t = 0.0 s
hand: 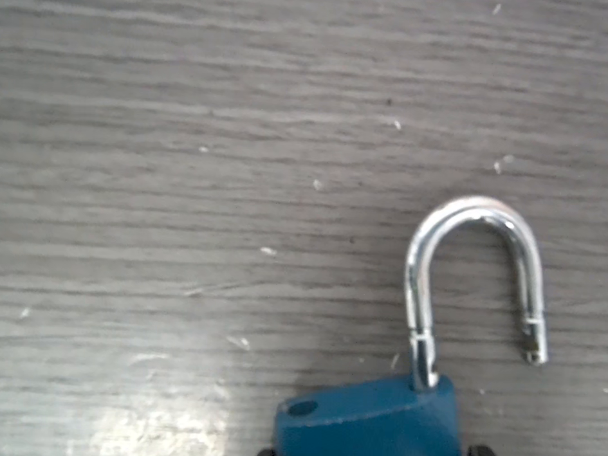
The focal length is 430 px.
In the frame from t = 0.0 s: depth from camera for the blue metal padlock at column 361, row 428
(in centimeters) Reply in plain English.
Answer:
The blue metal padlock at column 361, row 428 sits about 8.3cm away.
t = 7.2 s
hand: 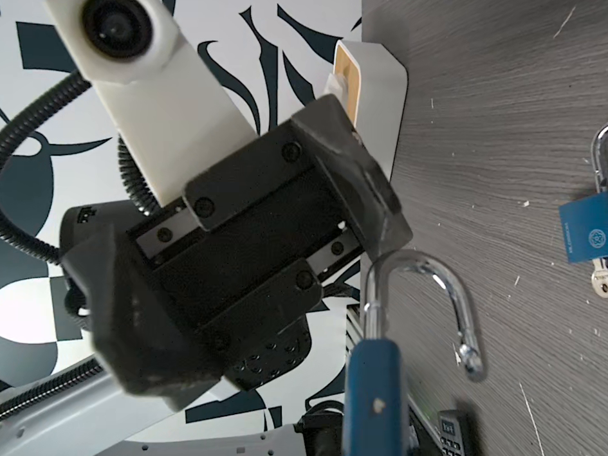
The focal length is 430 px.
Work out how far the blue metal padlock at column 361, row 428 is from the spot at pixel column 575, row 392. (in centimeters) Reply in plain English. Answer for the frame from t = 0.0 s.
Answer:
Around 5.3cm, point to point.
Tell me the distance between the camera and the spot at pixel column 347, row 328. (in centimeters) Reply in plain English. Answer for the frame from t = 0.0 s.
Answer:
9.6cm, roughly.
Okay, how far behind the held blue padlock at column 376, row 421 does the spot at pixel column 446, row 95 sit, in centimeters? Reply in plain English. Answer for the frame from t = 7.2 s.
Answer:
About 32.7cm further away.
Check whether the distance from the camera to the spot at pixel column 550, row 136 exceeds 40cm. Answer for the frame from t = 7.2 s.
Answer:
no
